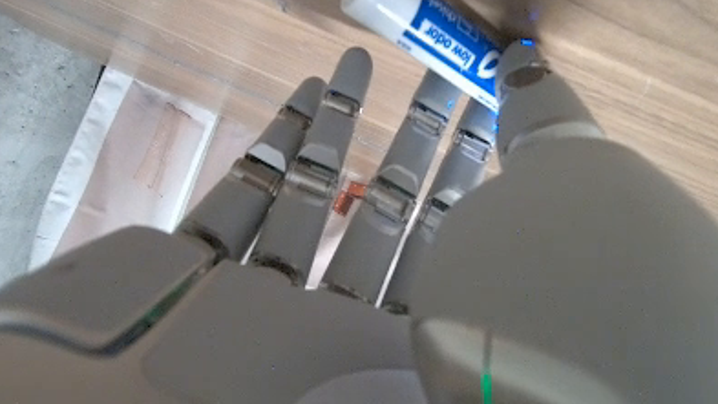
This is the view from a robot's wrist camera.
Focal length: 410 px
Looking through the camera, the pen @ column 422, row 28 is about 0.114 metres away.
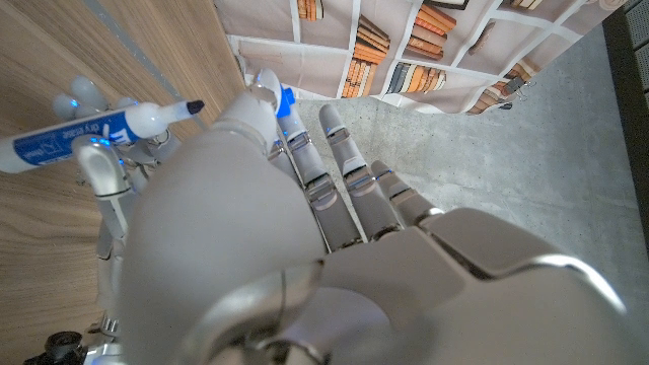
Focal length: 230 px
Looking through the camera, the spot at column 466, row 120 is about 0.932 metres away.
